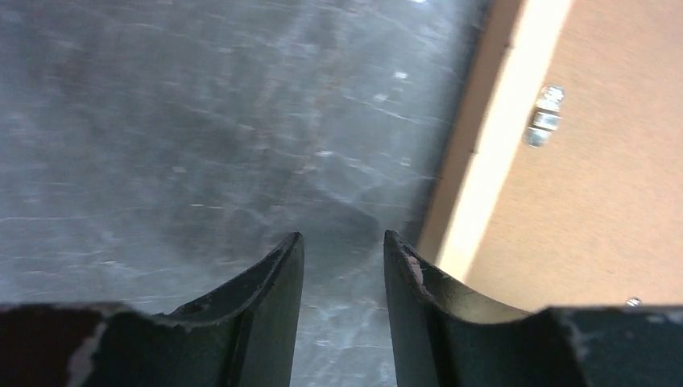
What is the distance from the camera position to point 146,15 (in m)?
0.11

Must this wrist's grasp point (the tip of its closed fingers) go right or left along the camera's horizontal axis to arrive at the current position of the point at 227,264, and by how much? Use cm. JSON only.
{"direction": "left", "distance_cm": 5.0}

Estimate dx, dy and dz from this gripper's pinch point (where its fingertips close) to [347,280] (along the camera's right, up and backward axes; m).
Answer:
(0.002, -0.022, -0.015)

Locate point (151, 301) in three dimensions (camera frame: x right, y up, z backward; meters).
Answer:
(-0.086, -0.047, -0.152)

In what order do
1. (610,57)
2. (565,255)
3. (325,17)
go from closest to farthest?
(325,17), (610,57), (565,255)

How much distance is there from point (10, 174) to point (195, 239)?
6.5 cm

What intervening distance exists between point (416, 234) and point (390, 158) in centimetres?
4.0

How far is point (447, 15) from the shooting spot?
122 mm

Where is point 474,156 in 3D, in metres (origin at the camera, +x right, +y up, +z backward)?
(0.047, 0.014, -0.127)

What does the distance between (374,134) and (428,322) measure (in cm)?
8.5

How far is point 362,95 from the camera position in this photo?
0.13 m

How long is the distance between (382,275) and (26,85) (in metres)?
0.15

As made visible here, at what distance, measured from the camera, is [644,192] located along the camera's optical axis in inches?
6.16

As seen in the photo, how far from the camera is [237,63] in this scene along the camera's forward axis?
11.8cm

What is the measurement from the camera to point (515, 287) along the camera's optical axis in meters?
0.17

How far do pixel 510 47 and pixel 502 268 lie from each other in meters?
0.10

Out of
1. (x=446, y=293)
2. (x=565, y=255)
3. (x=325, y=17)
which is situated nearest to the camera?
(x=446, y=293)

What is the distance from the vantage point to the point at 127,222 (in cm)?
13.6

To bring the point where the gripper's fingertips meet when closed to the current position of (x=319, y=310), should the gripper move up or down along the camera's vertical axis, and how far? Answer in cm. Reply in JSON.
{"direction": "down", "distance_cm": 3.8}

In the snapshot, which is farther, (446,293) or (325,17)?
(325,17)

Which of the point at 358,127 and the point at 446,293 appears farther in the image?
the point at 358,127

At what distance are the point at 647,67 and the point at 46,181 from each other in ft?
0.78

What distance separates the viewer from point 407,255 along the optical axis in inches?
4.36

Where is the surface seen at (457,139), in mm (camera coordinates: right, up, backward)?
(44, 22, -138)

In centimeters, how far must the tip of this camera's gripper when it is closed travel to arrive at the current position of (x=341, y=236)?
0.4

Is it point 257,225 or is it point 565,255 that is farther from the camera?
point 565,255

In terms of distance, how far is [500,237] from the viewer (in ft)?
0.52
